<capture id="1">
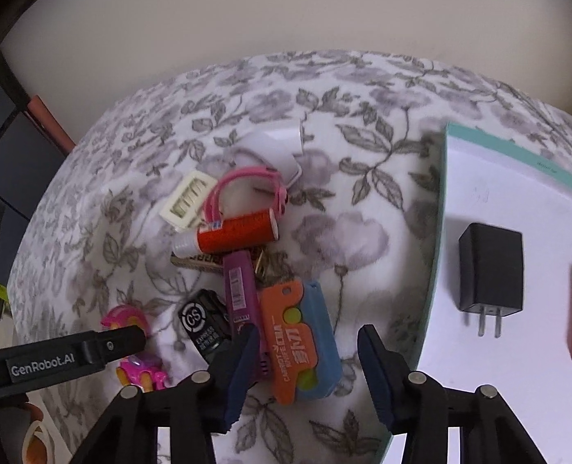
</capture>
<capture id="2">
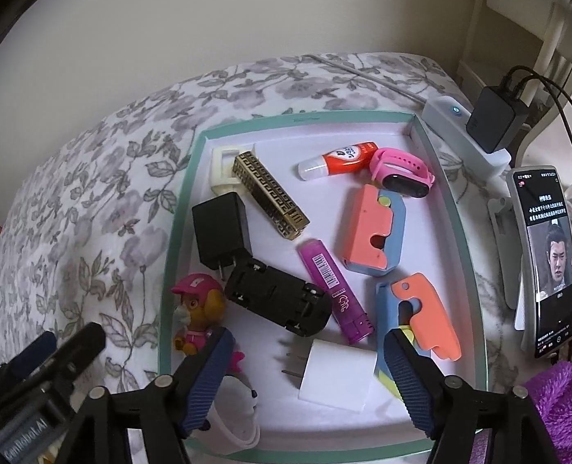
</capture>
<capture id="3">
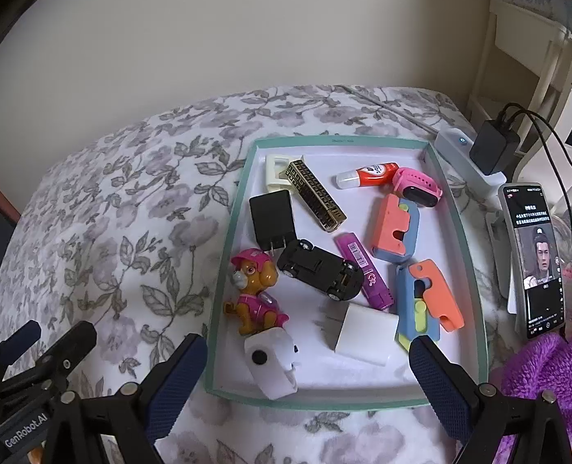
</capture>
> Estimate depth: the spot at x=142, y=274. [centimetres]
Approximately 26.7 centimeters.
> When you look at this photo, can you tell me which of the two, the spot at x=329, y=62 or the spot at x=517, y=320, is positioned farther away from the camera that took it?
The spot at x=329, y=62.
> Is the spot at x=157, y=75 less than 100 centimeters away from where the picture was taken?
Yes.
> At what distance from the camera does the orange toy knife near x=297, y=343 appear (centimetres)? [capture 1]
Approximately 12.6 centimeters.
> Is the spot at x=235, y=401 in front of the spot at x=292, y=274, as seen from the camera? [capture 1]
Yes.
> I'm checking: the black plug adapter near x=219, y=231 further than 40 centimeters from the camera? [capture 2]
No.
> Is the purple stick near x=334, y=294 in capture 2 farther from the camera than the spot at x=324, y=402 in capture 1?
Yes.
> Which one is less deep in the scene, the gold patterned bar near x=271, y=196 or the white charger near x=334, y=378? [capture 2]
The white charger.
